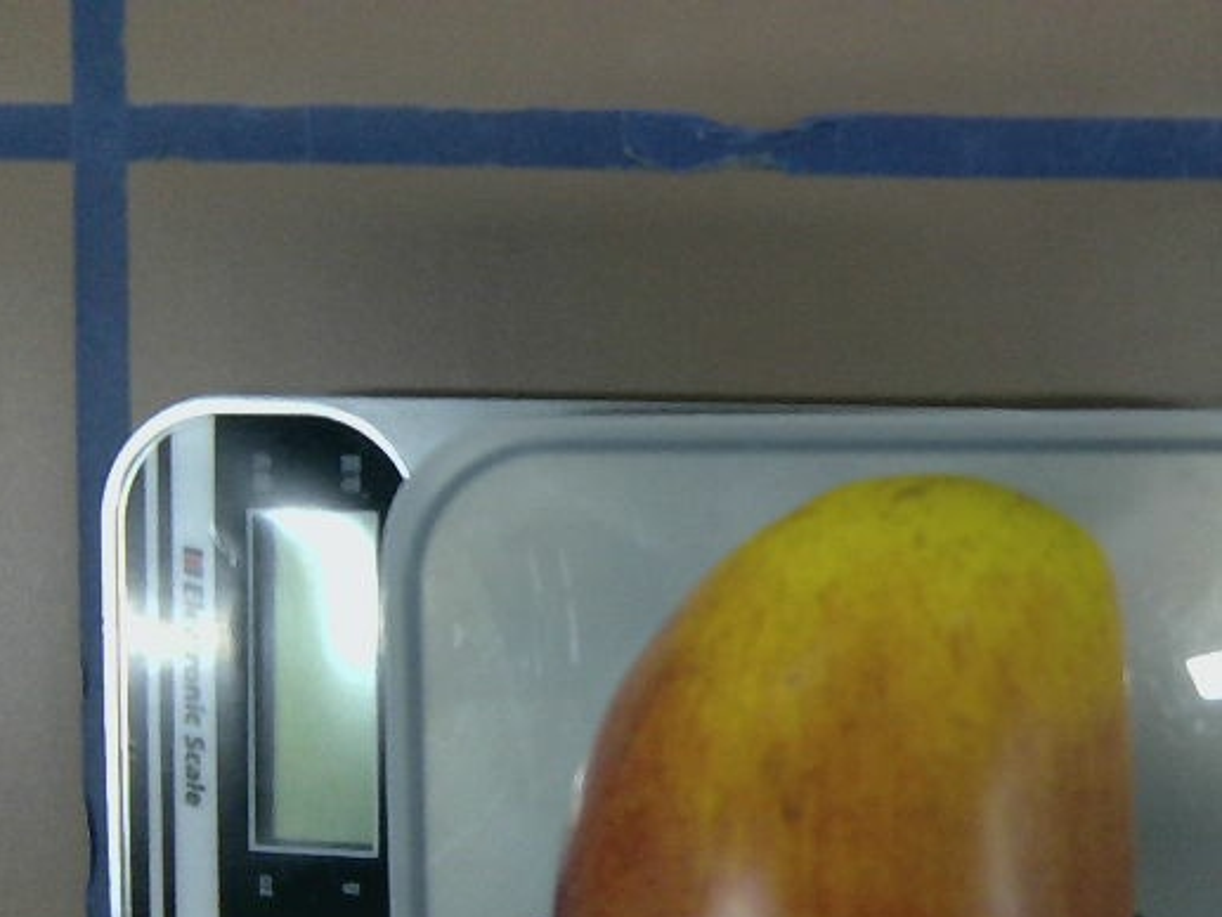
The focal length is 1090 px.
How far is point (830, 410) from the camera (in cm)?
19.2
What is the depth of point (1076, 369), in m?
0.188
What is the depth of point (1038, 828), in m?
0.133
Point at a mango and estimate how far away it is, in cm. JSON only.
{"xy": [845, 904], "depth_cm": 12.7}
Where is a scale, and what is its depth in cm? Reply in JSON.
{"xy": [384, 603], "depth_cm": 18.3}
